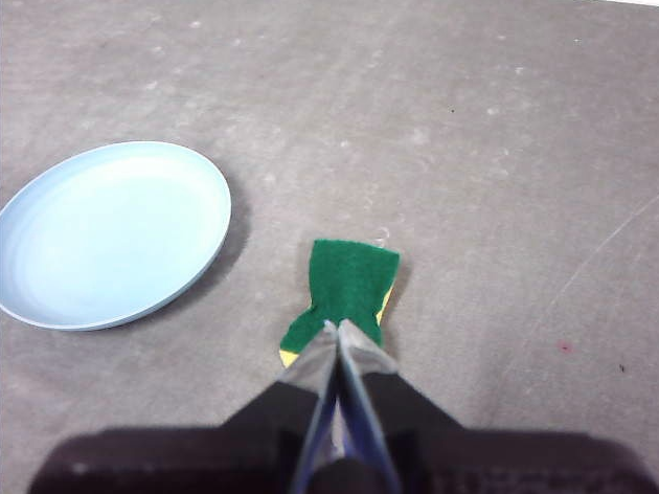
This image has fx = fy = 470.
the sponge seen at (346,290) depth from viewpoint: 0.33 metres.
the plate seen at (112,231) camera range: 0.42 metres.
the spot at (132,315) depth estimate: 0.34 metres.
